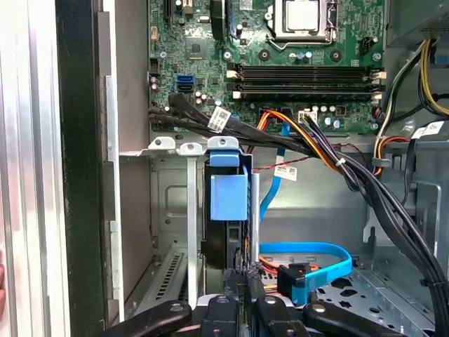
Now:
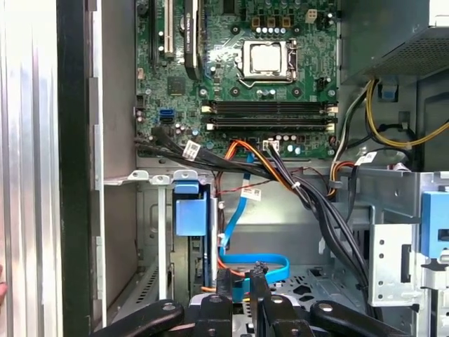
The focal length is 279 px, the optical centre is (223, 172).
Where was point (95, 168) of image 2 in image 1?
[108, 132]
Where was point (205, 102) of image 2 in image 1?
[231, 66]
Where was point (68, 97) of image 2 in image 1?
[71, 36]
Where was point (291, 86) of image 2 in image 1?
[330, 49]
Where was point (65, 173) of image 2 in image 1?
[69, 138]
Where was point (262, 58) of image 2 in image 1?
[297, 15]
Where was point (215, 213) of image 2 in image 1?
[257, 193]
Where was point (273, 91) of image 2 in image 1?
[309, 54]
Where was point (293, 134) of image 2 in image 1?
[332, 105]
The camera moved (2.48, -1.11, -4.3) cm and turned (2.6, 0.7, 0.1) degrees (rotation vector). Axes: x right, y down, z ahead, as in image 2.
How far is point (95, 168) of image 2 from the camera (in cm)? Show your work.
Match in image 1: (108, 132)
Lens distortion: small
Corrected for the turn = (108, 132) rotated by (-2.6, -0.7, -0.1) degrees = (105, 145)
Shift in y = 145 - 168 = -23 px
Pixels from centre = 145 - 172 = -27 px
Depth = (focal length * move down - pixels from centre * move ahead) / shift = (279 * (-1.11) - (-27) * (-4.3)) / (-23) = (-309.69 - 116.1) / (-23) = -425.79 / (-23) = 18.5 cm
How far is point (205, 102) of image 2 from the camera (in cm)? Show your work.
Match in image 1: (231, 66)
Lens distortion: small
Corrected for the turn = (231, 66) rotated by (-2.6, -0.7, -0.1) degrees = (227, 80)
Shift in x = 227 - 205 = 22 px
Pixels from centre = 227 - 223 = 4 px
Depth = (focal length * move right - pixels from centre * move ahead) / shift = (279 * 2.48 - 4 * (-4.3)) / 22 = (691.92 - (-17.2)) / 22 = 709.12 / 22 = 32.2 cm
